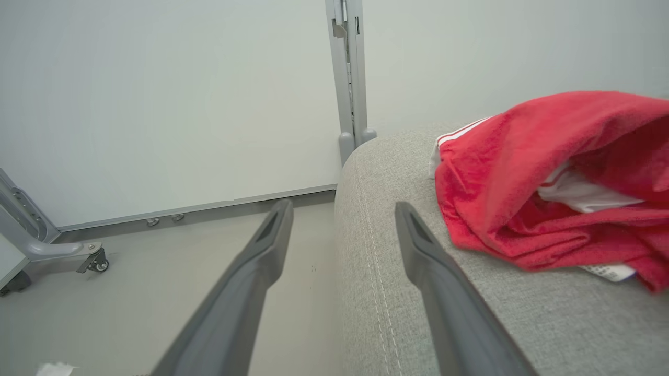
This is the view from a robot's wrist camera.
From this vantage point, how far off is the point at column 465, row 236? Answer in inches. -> 7.0 inches.
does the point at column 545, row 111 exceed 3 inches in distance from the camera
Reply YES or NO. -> YES.
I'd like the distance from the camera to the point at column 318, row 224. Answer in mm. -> 748 millimeters.
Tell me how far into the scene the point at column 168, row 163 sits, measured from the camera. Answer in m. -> 0.699 meters.
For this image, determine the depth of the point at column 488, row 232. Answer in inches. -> 6.0 inches.
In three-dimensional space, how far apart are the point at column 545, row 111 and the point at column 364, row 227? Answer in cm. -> 16.6 centimeters.
